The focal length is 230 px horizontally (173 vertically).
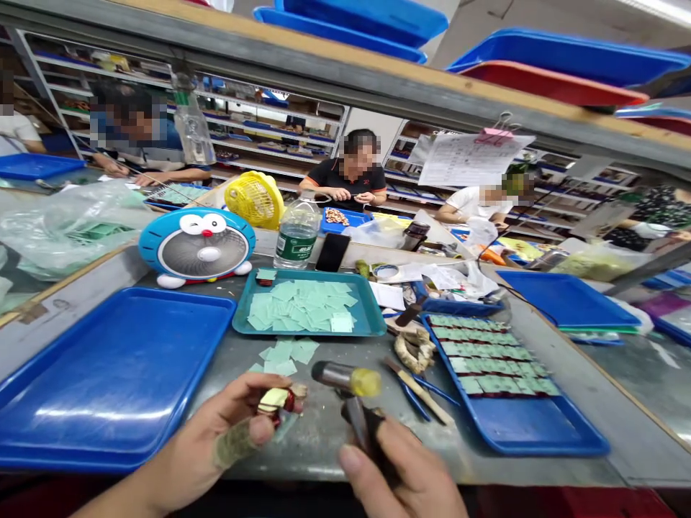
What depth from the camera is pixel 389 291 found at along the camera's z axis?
70.6 cm

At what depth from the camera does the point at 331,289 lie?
2.085ft

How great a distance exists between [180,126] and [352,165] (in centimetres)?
86.1

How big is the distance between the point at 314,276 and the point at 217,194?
1.980ft

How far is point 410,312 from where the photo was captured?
0.593 m

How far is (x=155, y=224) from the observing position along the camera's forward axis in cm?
39.5

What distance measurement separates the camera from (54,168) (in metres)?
0.891

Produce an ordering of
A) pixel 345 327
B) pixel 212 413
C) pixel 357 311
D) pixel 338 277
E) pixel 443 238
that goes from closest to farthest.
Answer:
pixel 212 413 → pixel 345 327 → pixel 357 311 → pixel 338 277 → pixel 443 238

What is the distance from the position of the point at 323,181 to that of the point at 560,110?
3.598ft

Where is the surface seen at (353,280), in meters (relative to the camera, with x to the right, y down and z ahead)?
(0.020, 0.087, 0.703)

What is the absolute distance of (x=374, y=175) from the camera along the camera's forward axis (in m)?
1.310

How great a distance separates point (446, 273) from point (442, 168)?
1.672 ft

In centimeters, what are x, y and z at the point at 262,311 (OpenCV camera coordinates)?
(-19.4, 16.2, 51.1)

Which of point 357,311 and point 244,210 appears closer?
point 357,311

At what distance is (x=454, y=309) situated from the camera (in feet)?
2.343

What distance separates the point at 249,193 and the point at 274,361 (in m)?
0.645

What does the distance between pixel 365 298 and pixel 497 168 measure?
0.454 m

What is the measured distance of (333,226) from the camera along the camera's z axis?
41.86 inches

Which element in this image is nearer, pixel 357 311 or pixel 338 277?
pixel 357 311

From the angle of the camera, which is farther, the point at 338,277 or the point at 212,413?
the point at 338,277

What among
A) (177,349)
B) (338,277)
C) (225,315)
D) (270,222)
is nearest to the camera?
(177,349)

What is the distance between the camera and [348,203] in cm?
142.8

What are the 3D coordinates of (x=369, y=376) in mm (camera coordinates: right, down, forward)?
(18, 123, 186)
